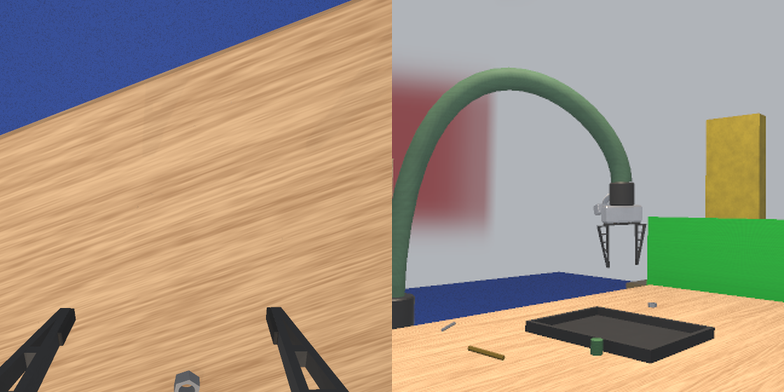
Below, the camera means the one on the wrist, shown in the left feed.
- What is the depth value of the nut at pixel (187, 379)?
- 0.235 m
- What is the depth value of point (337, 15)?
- 0.180 m
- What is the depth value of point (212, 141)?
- 0.196 m
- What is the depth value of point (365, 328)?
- 0.238 m
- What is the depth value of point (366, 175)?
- 0.206 m
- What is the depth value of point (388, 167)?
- 0.205 m
